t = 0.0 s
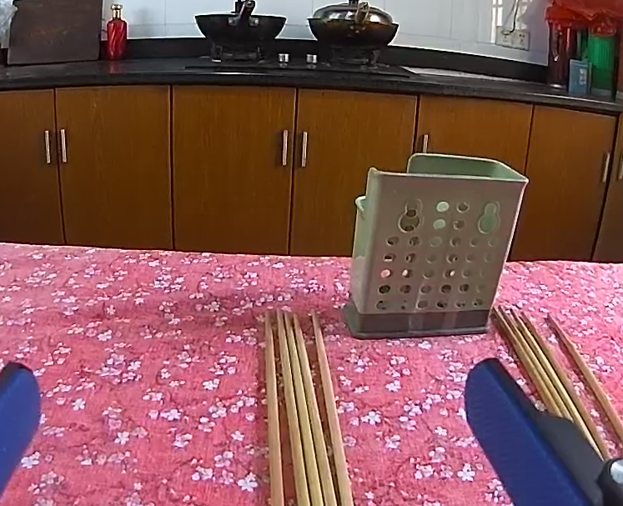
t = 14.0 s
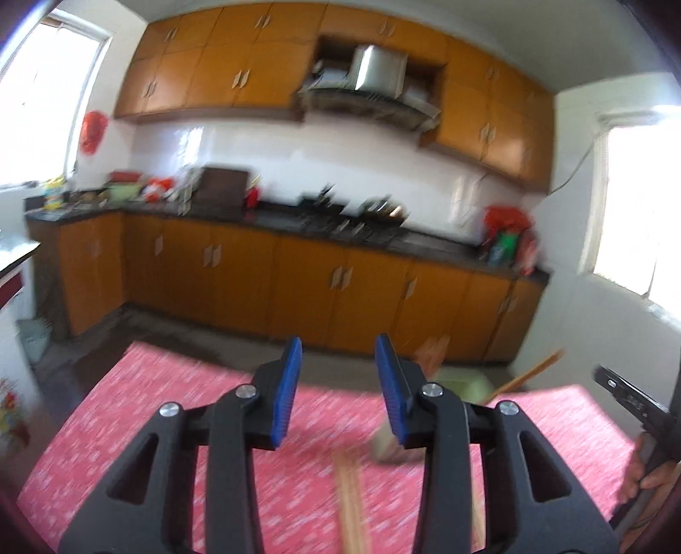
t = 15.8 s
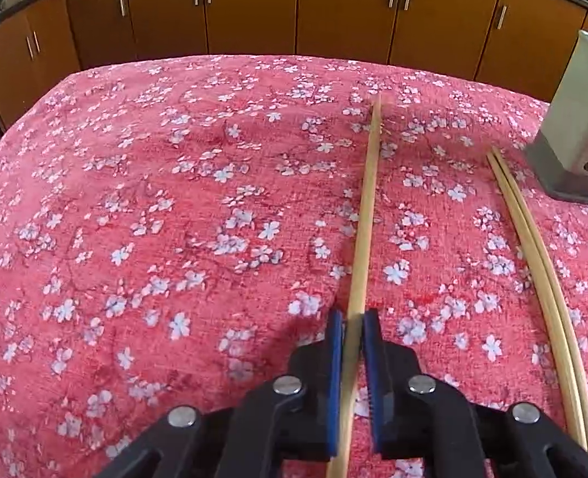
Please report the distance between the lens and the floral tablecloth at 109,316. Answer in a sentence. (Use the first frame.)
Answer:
In camera coordinates, the floral tablecloth at 109,316 has a depth of 43 cm.
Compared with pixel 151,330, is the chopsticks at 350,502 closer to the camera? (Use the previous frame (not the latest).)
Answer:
yes
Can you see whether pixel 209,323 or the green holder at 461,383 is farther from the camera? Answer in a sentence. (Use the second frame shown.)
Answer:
Comparing the green holder at 461,383 and pixel 209,323, the more distant object is pixel 209,323.
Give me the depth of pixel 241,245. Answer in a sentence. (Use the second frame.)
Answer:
Looking through the camera, pixel 241,245 is about 142 cm away.
